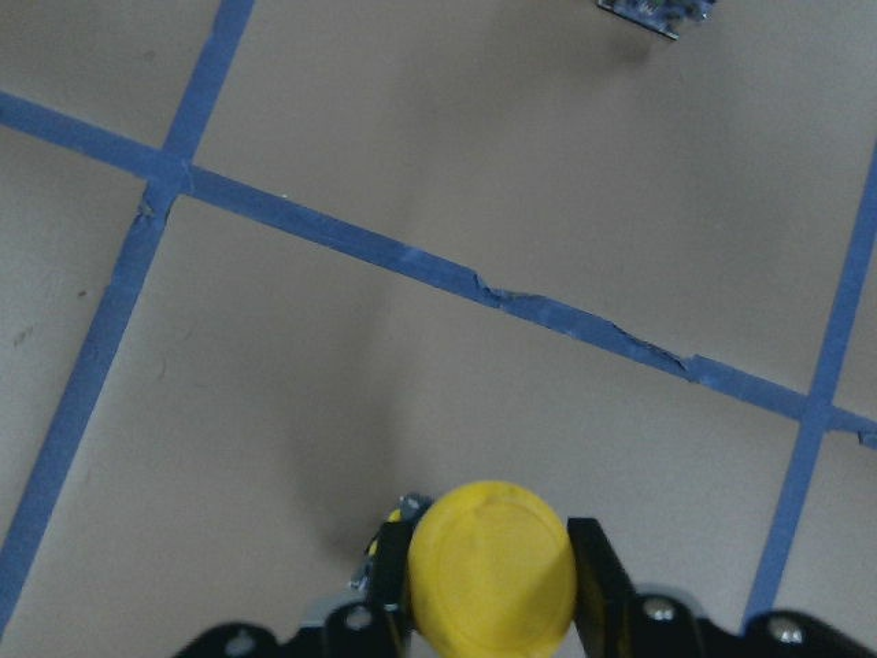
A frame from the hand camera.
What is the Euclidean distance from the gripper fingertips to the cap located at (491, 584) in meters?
approx. 0.025m
